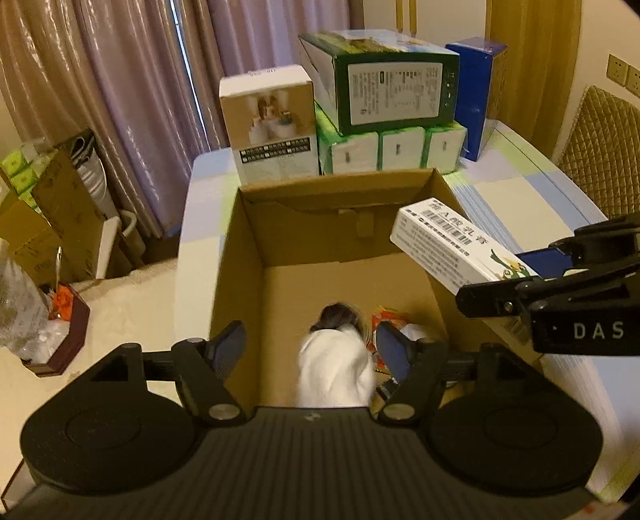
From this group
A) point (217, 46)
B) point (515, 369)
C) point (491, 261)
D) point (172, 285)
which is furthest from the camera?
point (217, 46)

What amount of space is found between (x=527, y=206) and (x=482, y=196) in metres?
0.095

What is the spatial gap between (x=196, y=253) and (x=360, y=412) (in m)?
0.407

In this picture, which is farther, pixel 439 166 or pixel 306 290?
pixel 439 166

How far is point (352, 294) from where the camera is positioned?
35.2cm

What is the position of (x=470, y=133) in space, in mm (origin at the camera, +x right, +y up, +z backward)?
(308, 235, -490)

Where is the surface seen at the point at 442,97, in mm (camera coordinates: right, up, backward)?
(206, 245, -393)

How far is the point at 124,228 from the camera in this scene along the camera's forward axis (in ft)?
4.399

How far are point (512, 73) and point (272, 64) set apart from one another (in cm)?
101.3

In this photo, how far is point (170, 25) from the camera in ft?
2.878

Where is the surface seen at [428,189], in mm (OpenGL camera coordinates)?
(126, 69, -301)

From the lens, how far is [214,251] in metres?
0.420

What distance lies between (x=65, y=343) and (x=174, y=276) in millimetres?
388

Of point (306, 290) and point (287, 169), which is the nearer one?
point (306, 290)

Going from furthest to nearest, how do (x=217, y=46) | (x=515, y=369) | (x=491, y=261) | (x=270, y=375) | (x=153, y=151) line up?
(x=153, y=151)
(x=217, y=46)
(x=270, y=375)
(x=491, y=261)
(x=515, y=369)

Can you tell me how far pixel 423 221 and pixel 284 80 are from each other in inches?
12.72

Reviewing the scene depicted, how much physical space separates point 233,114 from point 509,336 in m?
0.412

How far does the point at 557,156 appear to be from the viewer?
815 mm

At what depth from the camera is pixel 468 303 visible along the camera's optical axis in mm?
147

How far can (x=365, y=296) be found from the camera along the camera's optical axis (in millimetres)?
348

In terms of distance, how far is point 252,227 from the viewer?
0.334 metres

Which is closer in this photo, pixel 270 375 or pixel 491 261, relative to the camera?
pixel 491 261

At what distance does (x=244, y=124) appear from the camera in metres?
0.397
